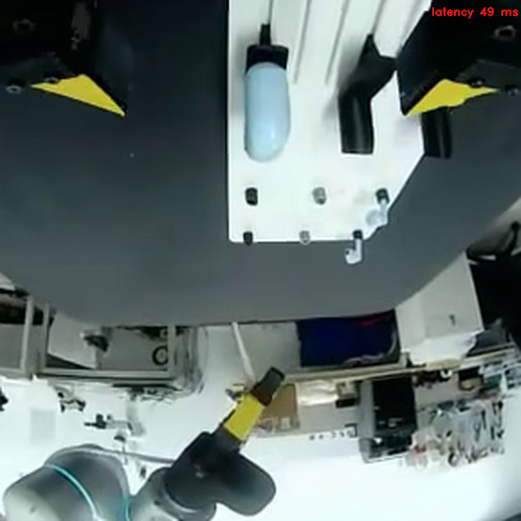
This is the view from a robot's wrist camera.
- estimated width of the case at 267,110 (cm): 2.2
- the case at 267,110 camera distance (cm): 17.8
